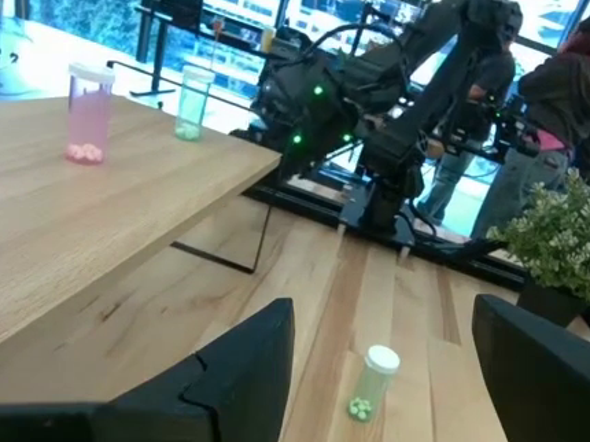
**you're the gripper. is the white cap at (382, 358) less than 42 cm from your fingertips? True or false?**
True.

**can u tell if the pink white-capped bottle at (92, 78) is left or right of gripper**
Left!

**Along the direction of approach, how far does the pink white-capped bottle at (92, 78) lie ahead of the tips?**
About 0.197 m, forward only.

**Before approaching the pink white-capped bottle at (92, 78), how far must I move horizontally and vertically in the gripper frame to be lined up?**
Move the gripper 0.167 m left and 0.056 m up.

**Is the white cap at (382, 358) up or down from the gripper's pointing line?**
To aim directly at the white cap at (382, 358), the end effector must shift, in its own frame, down.

